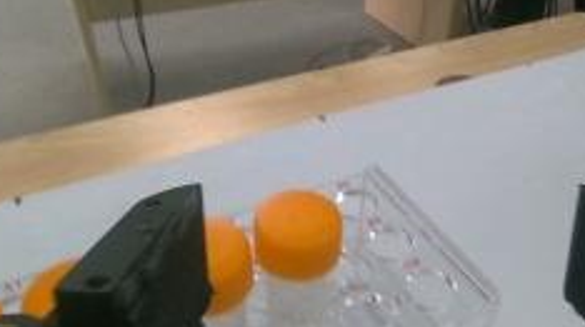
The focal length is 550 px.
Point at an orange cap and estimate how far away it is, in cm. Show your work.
Pixel: (298, 218)
Edges: (298, 190), (298, 278)
Apparent size = 278 - 190 = 88 px
Real size ~ 2.1 cm
Distance = focal length * real size / apparent size = 550 * 2.1 / 88 = 13.1 cm
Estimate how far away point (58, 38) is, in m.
2.070
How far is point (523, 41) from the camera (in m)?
0.543
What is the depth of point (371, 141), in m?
0.367
